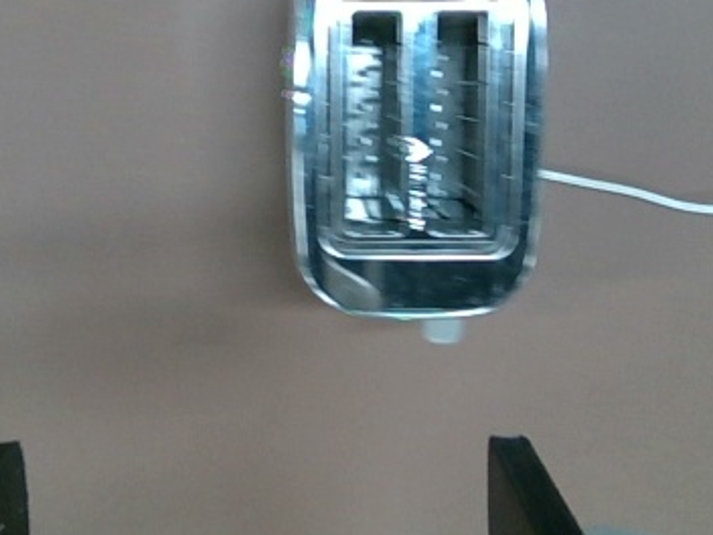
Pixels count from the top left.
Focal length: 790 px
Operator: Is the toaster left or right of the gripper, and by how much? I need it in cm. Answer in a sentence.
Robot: The side-to-side move that centers the gripper on the toaster is 8.5 cm right.
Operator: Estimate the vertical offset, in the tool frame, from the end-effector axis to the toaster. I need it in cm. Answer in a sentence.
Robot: In the eye-in-hand camera, the up/down gap between the gripper's aim and the toaster is 3.9 cm up.
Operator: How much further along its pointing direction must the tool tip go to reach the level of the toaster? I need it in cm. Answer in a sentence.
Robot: Counting only the direction the gripper points, the toaster is ahead of the jaw tips by 32.5 cm.
